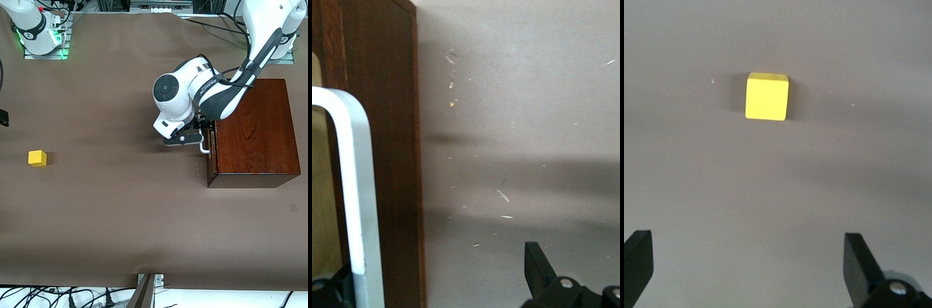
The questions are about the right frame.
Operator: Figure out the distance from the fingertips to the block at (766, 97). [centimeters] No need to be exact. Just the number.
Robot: 25
